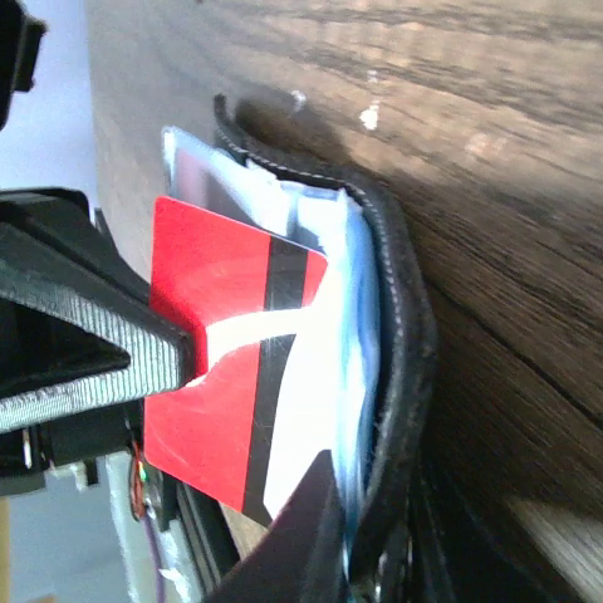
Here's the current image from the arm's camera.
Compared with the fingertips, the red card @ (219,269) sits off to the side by 3.9 centimeters left.
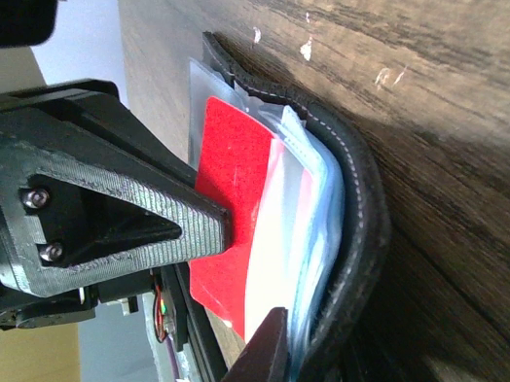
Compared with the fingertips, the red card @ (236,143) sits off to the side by 2.3 centimeters left.
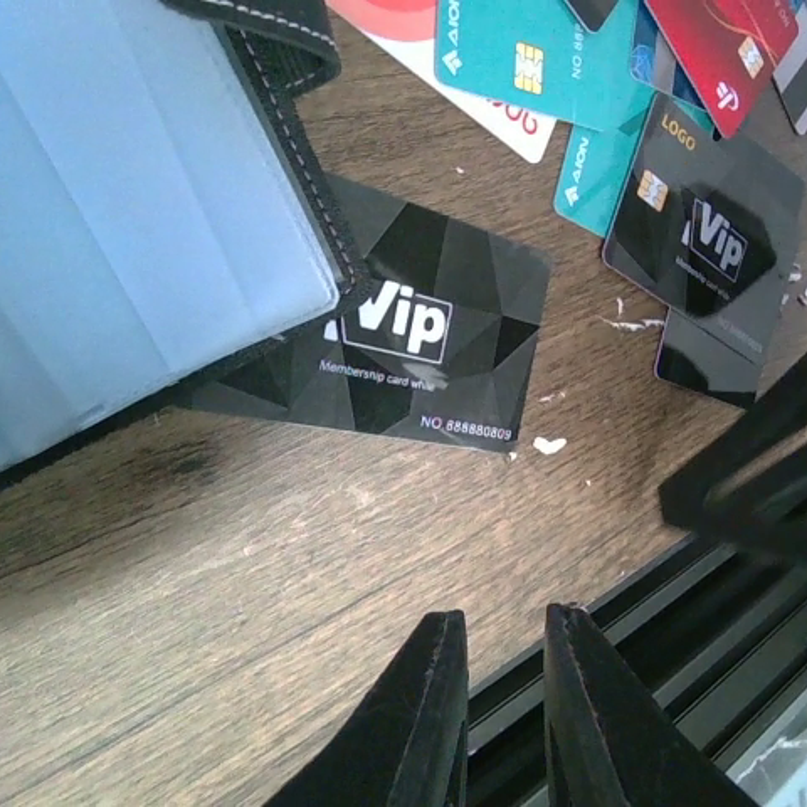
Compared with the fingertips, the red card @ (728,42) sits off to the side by 6.9 centimeters right.
